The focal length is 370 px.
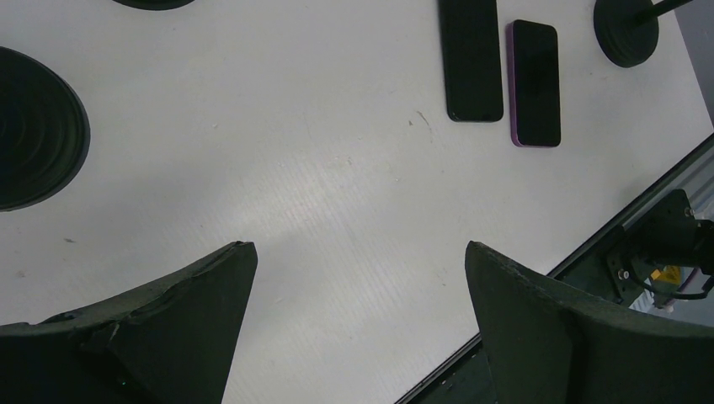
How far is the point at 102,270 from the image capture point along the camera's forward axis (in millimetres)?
273

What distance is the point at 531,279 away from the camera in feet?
0.33

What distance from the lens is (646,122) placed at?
515 mm

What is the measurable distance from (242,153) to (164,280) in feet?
0.75

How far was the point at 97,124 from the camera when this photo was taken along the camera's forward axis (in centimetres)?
27.6

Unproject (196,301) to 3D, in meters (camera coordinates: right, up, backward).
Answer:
(-0.045, -0.026, -0.099)

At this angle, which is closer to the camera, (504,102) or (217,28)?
(217,28)

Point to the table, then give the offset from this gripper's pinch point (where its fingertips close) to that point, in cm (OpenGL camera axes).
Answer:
(357, 246), offset (-0.3, -2.0, -19.9)

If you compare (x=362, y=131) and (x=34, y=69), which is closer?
(x=34, y=69)

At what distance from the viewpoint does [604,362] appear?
0.06 metres

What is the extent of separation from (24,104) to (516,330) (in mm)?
330

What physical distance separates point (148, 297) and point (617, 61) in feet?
1.99

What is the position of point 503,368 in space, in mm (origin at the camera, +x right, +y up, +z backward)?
(42, -48, -107)

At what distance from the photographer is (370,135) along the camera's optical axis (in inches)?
14.07

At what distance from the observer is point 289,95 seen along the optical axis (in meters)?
0.33

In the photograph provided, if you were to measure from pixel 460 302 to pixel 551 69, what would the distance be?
0.30 meters

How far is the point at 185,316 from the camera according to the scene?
9.3 cm

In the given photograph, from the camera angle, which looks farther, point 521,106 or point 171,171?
point 521,106
